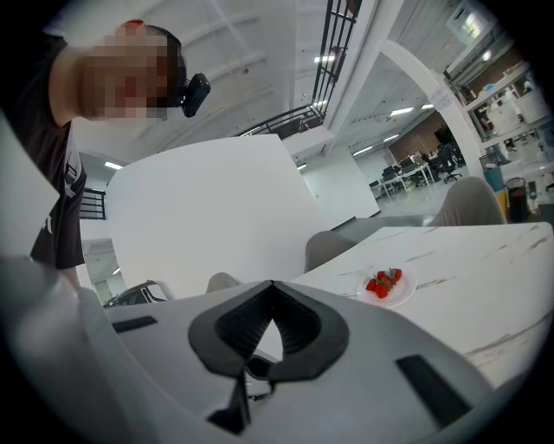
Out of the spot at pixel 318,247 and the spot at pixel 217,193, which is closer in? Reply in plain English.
In the depth comparison of the spot at pixel 318,247 and the spot at pixel 217,193, the closer one is the spot at pixel 318,247.
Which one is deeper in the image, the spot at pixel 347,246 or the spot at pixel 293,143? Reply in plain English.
In terms of distance to the camera, between the spot at pixel 293,143 and the spot at pixel 347,246 the larger belongs to the spot at pixel 293,143.
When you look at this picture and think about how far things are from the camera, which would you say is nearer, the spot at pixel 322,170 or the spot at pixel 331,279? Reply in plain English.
Of the spot at pixel 322,170 and the spot at pixel 331,279, the camera is closer to the spot at pixel 331,279.
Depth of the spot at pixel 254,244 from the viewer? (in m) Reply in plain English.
In this image, the depth of the spot at pixel 254,244 is roughly 1.44 m.
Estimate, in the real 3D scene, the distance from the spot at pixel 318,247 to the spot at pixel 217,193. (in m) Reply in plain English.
The spot at pixel 318,247 and the spot at pixel 217,193 sit about 1.27 m from each other.
